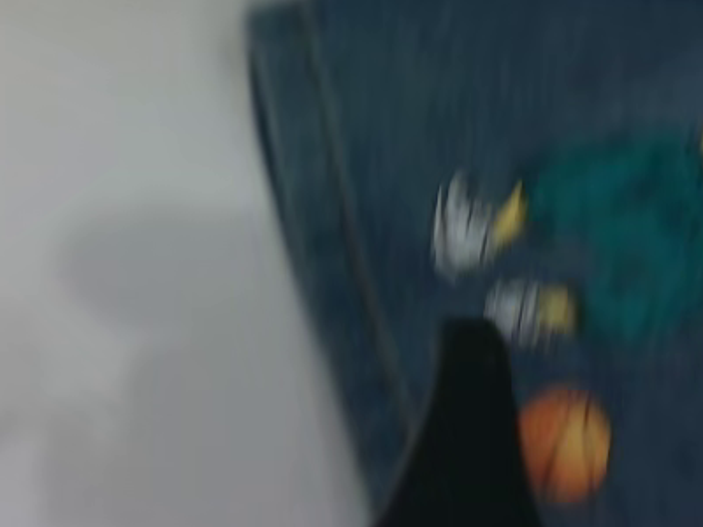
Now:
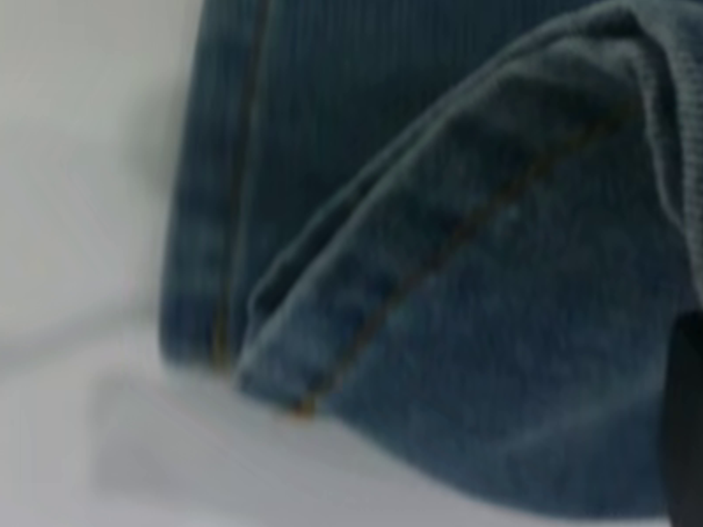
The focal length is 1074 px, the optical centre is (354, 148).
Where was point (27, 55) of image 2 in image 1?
out of view
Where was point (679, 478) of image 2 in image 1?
on the gripper
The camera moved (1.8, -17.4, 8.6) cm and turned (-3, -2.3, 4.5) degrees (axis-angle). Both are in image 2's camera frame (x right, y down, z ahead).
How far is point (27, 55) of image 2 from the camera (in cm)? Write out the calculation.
Match in image 1: out of view, so can't triangulate
Depth by eye ≈ 22.7 cm
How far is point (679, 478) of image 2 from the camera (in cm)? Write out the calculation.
Match in image 1: it moves with the camera, so can't triangulate
Depth by eye ≈ 12.0 cm
